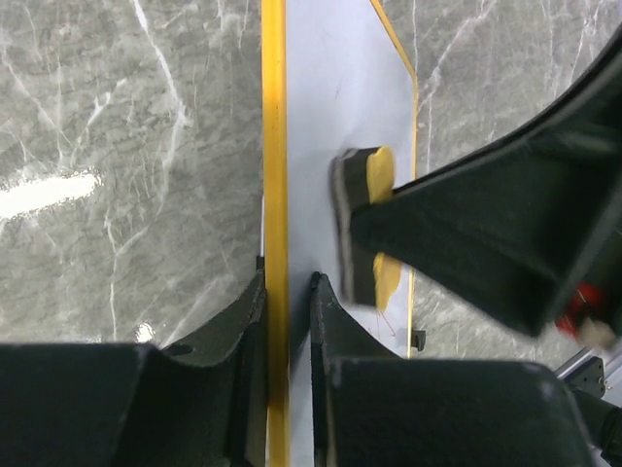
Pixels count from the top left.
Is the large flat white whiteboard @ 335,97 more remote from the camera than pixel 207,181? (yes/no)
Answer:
no
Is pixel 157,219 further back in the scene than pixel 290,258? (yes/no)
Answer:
yes
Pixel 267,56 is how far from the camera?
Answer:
approx. 11.9 cm
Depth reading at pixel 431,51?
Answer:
approx. 38.9 cm
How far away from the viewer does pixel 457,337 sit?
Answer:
approx. 44.7 cm
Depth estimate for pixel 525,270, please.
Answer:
approx. 12.5 cm
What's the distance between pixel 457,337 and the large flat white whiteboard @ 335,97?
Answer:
approx. 37.3 cm
